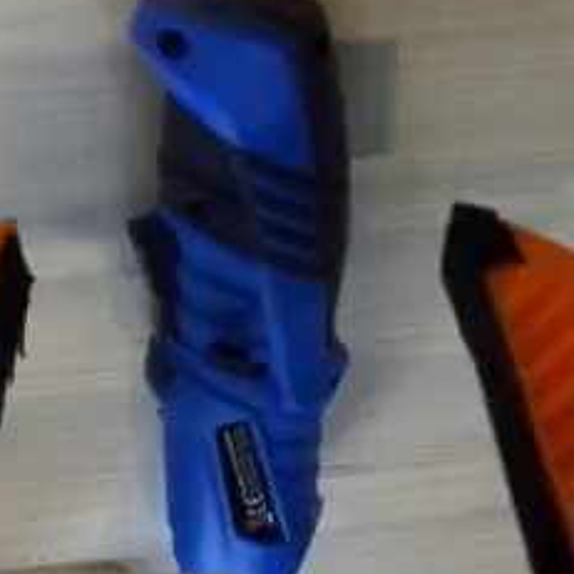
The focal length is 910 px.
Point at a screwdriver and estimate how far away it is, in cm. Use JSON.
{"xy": [239, 339], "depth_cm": 22.9}
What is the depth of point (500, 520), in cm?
33.2
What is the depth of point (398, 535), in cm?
32.9
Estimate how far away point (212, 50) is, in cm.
20.0
